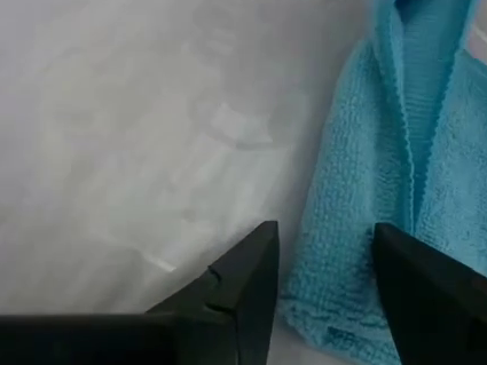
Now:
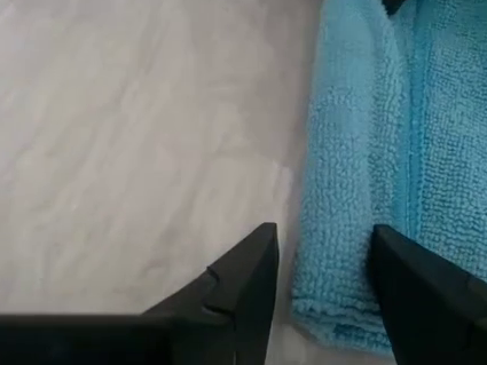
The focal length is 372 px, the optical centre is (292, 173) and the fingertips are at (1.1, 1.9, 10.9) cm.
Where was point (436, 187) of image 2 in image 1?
[424, 222]
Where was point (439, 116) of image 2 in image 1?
[433, 161]
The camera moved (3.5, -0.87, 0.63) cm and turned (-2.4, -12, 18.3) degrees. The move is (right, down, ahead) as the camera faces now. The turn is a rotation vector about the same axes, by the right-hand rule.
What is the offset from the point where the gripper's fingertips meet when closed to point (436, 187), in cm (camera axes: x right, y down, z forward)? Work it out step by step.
Same point in image 1: (424, 222)
Lens distortion: small
Corrected for the turn = (424, 222) rotated by (2.4, 12, -18.3) degrees = (526, 149)
Shift in x = 526 - 436 = 90 px
Pixels from centre = 526 - 292 = 234 px
Depth = (focal length * move right - pixels from centre * move ahead) / shift = (372 * 3.5 - 234 * 0.63) / 90 = (1302 - 147.42) / 90 = 1154.58 / 90 = 12.8 cm
Right of the camera = (x - centre x) * depth / focal length = (436 - 292) * 12.8 / 372 = 5.0 cm
Down from the camera = (y - centre y) * depth / focal length = (187 - 173) * 12.8 / 372 = 0.5 cm
From the fingertips = (right, down, depth) - fingertips = (5.0, 0.5, 12.8) - (1.1, 1.9, 10.9) = (3.9, -1.4, 1.9) cm
Between the fingers? no
